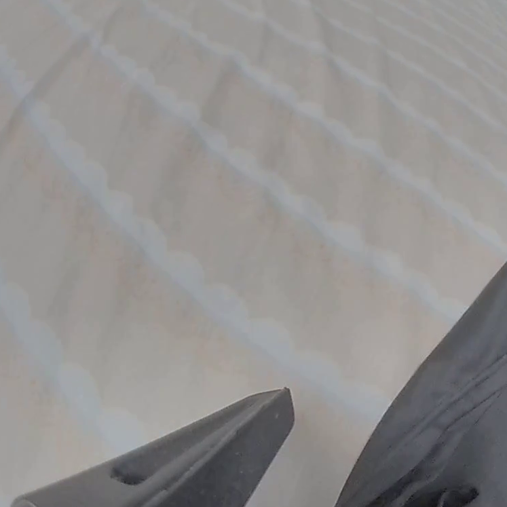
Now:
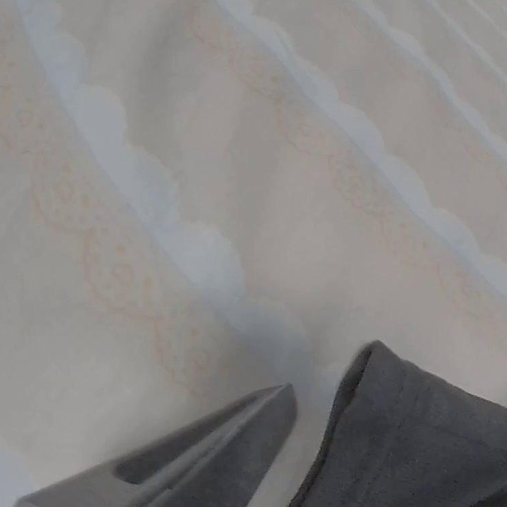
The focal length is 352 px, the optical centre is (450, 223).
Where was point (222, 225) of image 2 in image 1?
[435, 119]
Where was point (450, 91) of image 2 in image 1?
[482, 80]
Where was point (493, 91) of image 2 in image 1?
[499, 77]
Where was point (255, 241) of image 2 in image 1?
[444, 123]
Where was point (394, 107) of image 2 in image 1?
[465, 87]
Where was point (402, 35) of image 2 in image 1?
[454, 59]
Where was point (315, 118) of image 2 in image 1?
[443, 92]
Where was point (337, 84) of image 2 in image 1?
[443, 81]
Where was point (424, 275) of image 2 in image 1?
[493, 135]
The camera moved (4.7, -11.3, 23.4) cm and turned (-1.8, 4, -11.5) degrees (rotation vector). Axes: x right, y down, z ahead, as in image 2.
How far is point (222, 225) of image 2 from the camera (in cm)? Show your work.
Same point in image 1: (435, 119)
Lens distortion: too large to triangulate
Depth ≈ 8.8 cm
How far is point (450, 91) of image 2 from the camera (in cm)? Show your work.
Same point in image 1: (482, 80)
Lens distortion: too large to triangulate
Depth ≈ 19.2 cm
